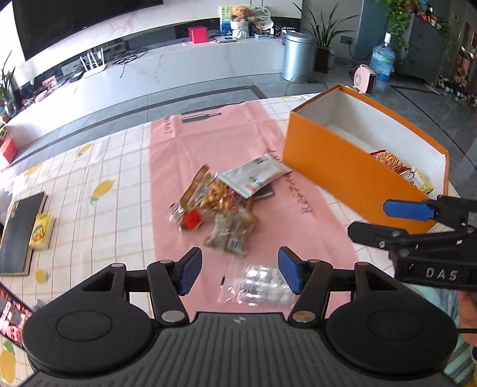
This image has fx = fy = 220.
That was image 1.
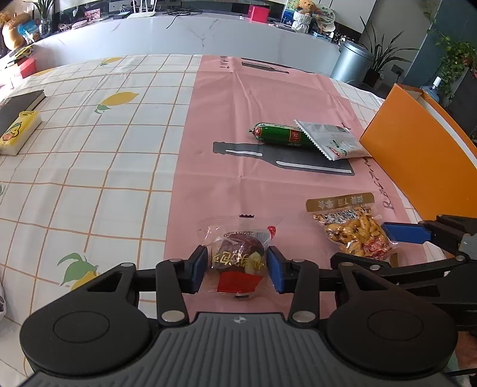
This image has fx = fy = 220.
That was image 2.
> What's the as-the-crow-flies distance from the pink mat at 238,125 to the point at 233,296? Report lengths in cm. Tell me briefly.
It comes to 20 cm.
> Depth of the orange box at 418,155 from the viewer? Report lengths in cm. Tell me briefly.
About 22 cm from the camera.
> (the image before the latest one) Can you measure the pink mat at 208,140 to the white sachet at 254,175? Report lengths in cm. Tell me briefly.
Close to 15 cm.
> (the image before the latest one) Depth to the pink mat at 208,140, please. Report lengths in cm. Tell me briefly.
The depth is 45 cm.
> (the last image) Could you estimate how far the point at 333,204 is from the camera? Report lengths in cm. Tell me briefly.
It's roughly 19 cm from the lens.
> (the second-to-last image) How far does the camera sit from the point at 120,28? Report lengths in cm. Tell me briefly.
Close to 114 cm.
